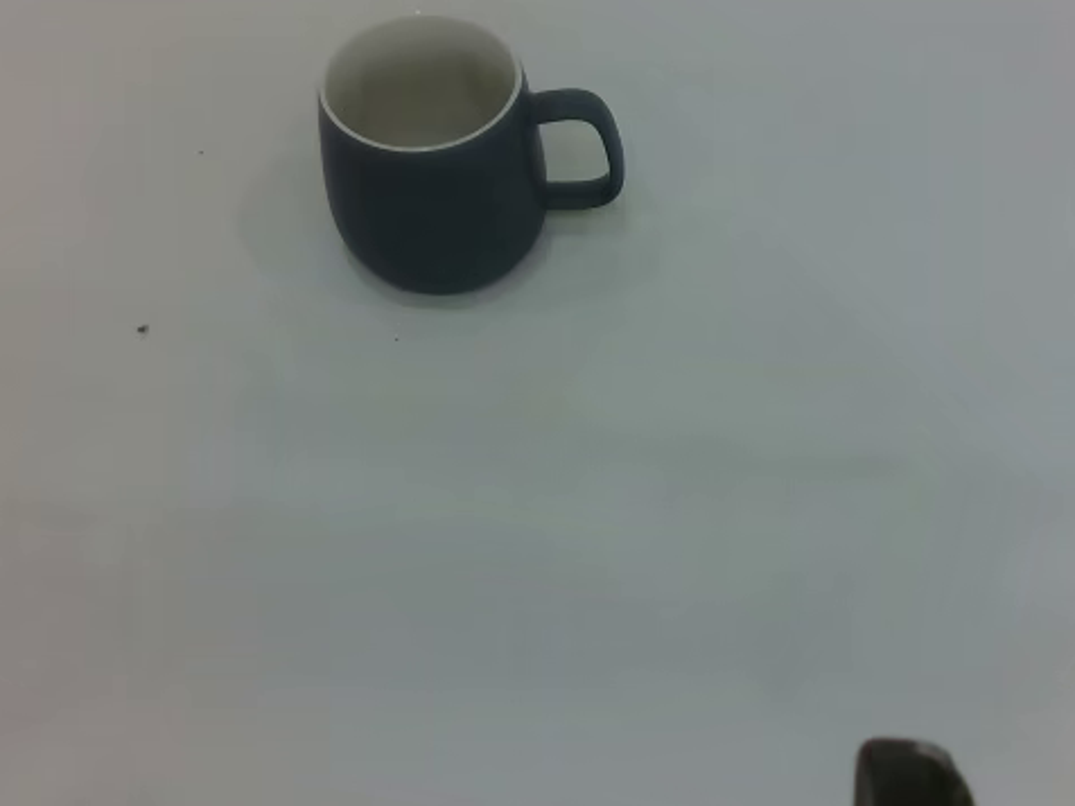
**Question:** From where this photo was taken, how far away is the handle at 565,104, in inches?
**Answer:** 22.9

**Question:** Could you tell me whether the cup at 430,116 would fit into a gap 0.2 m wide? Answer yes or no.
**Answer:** yes

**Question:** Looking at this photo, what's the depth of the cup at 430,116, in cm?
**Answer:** 58.8

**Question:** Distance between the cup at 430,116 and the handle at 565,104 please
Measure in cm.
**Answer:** 5.8

